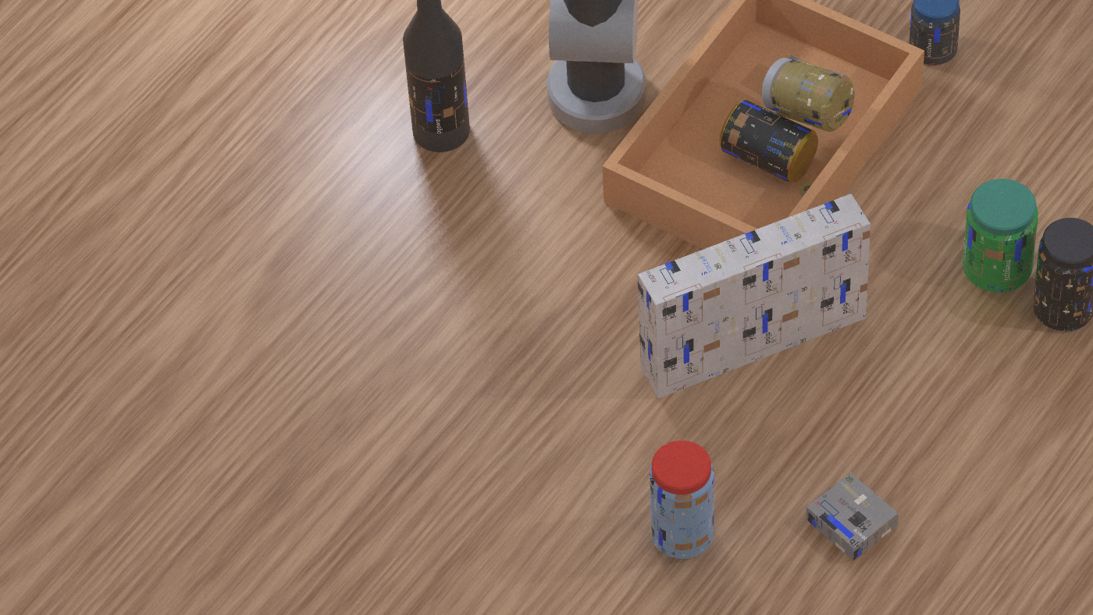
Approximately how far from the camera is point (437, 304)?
4.823 meters

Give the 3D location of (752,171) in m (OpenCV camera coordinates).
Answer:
(0.268, -0.178, 4.930)

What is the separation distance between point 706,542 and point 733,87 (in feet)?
2.405

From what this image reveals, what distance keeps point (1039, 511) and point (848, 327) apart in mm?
359

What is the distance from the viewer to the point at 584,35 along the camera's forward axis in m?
4.856

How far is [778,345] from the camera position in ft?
15.569

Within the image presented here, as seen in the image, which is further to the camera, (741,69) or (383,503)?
(741,69)

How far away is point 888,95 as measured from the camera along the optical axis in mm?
4904

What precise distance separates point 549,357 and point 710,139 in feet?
1.334

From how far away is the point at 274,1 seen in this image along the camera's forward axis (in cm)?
514.3

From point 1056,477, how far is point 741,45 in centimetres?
79.4

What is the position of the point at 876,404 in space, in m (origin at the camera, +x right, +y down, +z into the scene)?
(0.411, 0.121, 4.704)

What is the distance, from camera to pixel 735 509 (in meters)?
4.619

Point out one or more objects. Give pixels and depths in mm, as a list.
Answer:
- can (768, 141): 4872 mm

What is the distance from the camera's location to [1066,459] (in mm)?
4644

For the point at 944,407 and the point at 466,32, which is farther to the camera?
the point at 466,32

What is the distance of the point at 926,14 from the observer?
495.2 cm
